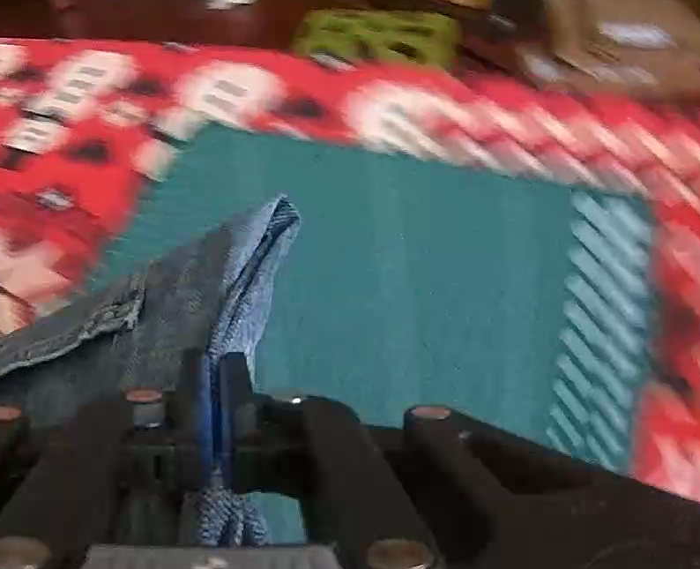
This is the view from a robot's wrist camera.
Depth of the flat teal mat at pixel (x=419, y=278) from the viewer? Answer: 34.2 centimeters.
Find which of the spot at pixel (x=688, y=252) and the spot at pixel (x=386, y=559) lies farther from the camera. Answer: The spot at pixel (x=688, y=252).
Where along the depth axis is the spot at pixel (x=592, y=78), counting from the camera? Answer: 117.5 centimeters.
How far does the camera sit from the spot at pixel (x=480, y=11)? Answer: 131.8 centimeters.
